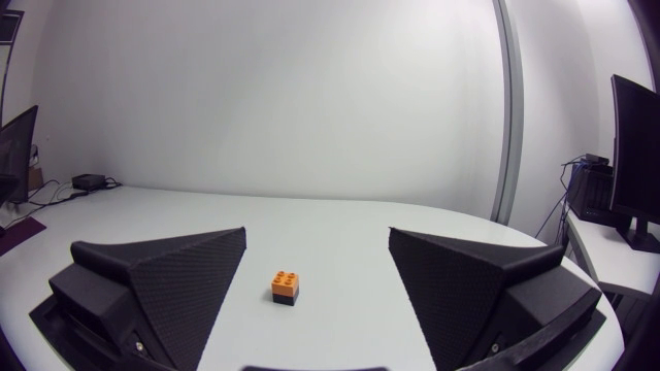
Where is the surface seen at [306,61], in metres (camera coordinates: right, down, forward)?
(-0.048, -0.370, 0.714)

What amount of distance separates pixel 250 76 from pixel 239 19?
237 mm

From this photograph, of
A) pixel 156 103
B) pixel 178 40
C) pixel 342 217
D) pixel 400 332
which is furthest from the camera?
pixel 156 103

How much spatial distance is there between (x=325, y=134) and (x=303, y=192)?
0.213m

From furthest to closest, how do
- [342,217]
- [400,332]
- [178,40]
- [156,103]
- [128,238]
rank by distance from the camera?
[156,103] → [178,40] → [342,217] → [128,238] → [400,332]

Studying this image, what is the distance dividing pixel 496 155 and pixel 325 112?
27.88 inches

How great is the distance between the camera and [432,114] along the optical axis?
74.1 centimetres

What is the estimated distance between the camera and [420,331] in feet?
0.776

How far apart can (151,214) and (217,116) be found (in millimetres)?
407

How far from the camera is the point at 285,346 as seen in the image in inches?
8.73

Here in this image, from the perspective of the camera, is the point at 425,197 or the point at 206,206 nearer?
the point at 206,206

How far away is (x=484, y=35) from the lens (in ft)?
2.137

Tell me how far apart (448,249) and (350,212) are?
62.6cm

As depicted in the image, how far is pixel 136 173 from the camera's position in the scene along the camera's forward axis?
824mm

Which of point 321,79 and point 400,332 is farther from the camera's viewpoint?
point 321,79

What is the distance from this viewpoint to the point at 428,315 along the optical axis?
70mm

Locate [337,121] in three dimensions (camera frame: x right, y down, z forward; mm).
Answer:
(54, -172, 757)

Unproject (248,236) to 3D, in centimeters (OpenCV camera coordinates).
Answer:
(-16.9, 14.5, 51.0)

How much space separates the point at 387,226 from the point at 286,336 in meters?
0.409

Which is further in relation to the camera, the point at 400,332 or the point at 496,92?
the point at 496,92

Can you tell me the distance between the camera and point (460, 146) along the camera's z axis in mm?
760

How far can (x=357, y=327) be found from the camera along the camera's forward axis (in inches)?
10.13

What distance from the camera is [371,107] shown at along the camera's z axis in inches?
29.31
